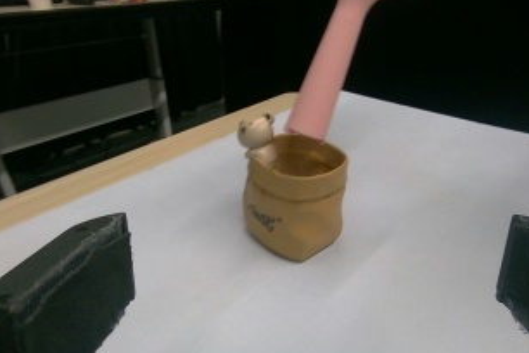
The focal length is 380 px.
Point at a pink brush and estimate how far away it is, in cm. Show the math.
Position in the image: (310, 116)
Opposite edges: (316, 55), (348, 68)
Span in the image = √((348 - 316)² + (68 - 55)²) = 35 px
True span ≈ 2.4 cm
Depth = focal length · true span / span in the image = 380 · 2.4 / 35 = 26.1 cm
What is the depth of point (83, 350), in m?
0.07
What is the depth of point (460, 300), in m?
0.27
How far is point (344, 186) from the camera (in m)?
0.29
